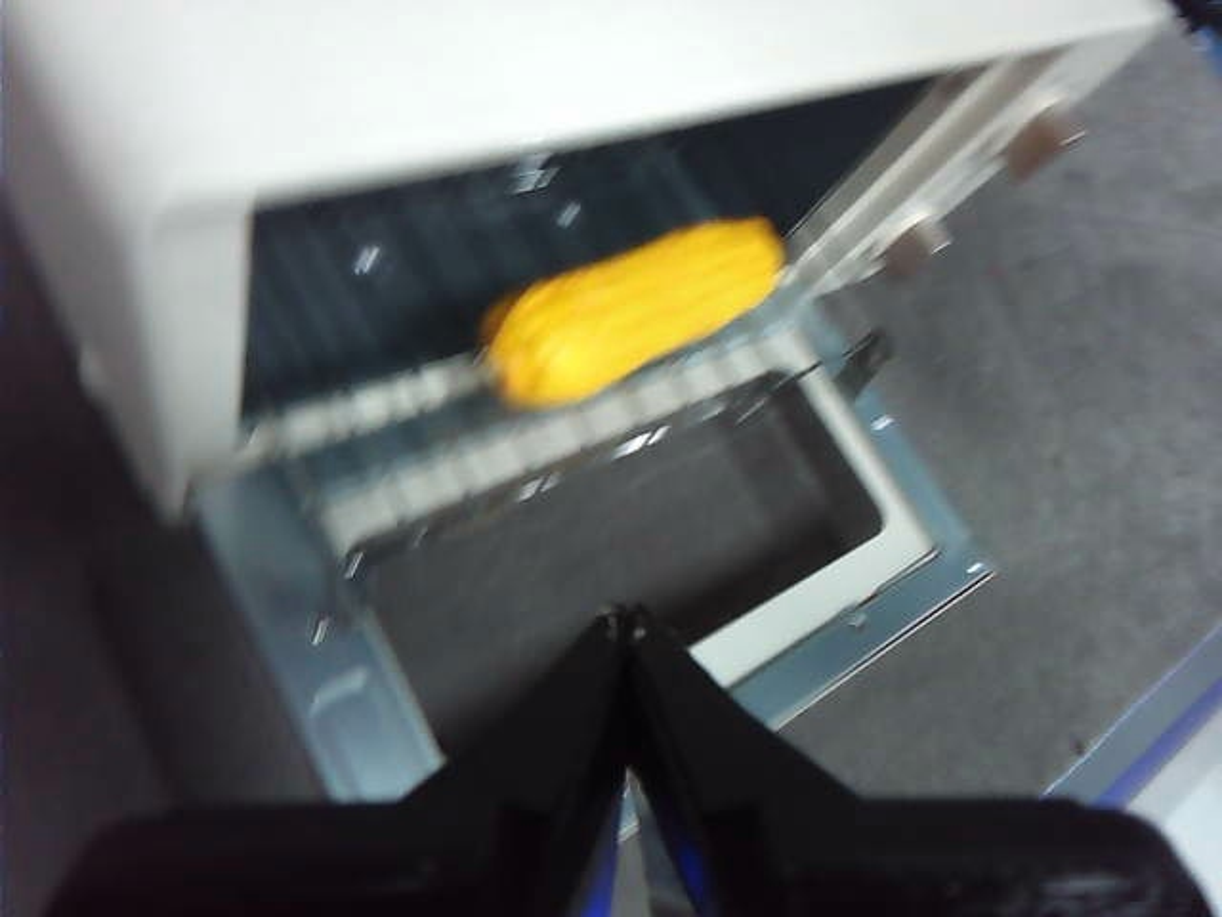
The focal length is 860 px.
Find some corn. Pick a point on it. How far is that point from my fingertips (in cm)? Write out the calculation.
Where the fingertips would meet: pixel (632, 668), depth ≈ 12.3 cm
Corn: pixel (631, 308), depth ≈ 28.4 cm
Ahead = object depth - fingertip depth = 28.4 - 12.3 = 16.1 cm
Right of the fingertips ≈ 0.1 cm
Down from the fingertips ≈ -7.9 cm
Distance = √(ahead² + right² + down²) = √(16.1² + 0.1² + (-7.9)²) = 17.9 cm
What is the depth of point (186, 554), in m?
0.307
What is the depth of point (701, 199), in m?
0.447
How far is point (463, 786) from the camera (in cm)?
8.1
